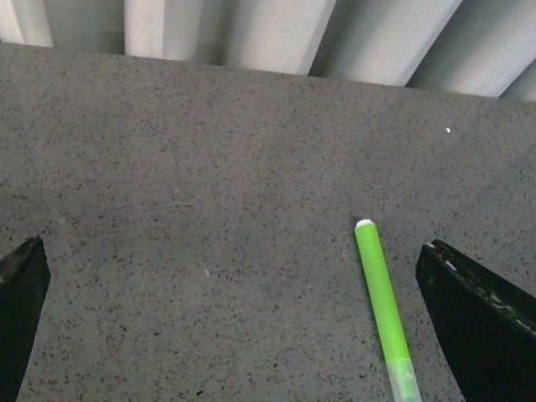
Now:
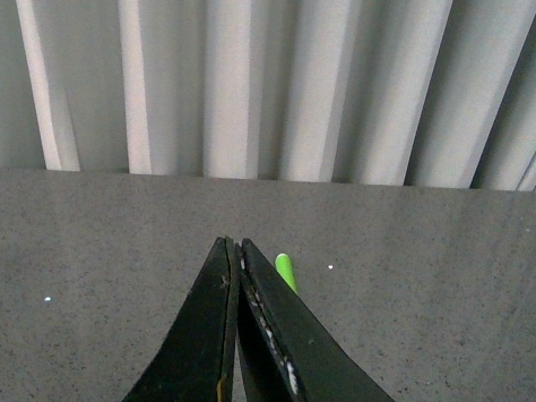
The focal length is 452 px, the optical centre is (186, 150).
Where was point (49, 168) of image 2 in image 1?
[4, 40]
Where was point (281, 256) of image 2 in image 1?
[370, 229]
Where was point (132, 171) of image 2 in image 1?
[133, 52]
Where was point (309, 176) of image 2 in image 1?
[385, 78]
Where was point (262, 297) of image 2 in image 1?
on the gripper
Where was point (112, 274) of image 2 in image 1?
[123, 250]
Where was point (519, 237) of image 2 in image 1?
out of view
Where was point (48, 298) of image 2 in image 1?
hidden
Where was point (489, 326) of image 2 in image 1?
out of view
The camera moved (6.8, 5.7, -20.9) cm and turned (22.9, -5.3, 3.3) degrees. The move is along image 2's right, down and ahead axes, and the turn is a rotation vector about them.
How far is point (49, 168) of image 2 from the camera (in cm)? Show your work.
Match in image 1: (4, 40)
Lens distortion: small
Corrected for the turn = (4, 40) rotated by (-22.9, 5.3, -3.3) degrees = (53, 233)
Disparity in y = 233 - 168 = 65 px
Pixels from centre = 233 - 150 = 83 px
Depth = (focal length * move down - pixels from centre * move ahead) / disparity = (452 * 5.7 - 83 * (-20.9)) / 65 = (2576.4 - (-1734.7)) / 65 = 4311.1 / 65 = 66.3 cm
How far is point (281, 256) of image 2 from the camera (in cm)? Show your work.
Match in image 1: (370, 229)
Lens distortion: small
Corrected for the turn = (370, 229) rotated by (-22.9, 5.3, -3.3) degrees = (470, 436)
Disparity in x = 470 - 281 = 189 px
Pixels from centre = 470 - 186 = 284 px
Depth = (focal length * move right - pixels from centre * move ahead) / disparity = (452 * 6.8 - 284 * (-20.9)) / 189 = (3073.6 - (-5935.6)) / 189 = 9009.2 / 189 = 47.7 cm
